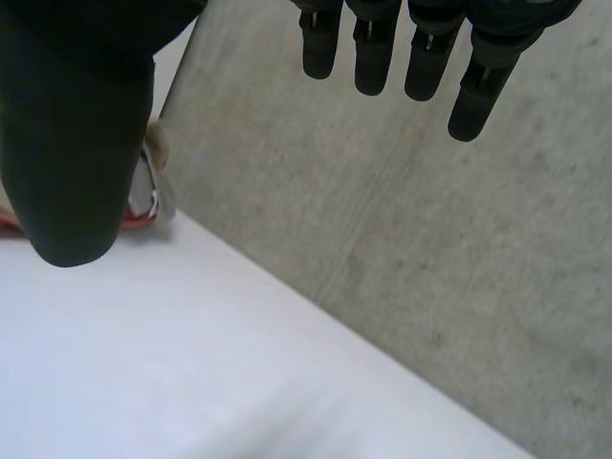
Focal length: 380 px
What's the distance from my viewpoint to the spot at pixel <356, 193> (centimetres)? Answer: 69.9
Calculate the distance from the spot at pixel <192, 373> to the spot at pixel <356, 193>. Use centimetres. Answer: 43.4
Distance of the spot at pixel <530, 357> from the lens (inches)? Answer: 22.3
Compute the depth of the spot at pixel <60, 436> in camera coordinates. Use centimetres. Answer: 26.6
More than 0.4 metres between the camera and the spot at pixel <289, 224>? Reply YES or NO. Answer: YES.
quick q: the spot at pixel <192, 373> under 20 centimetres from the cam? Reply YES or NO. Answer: NO.
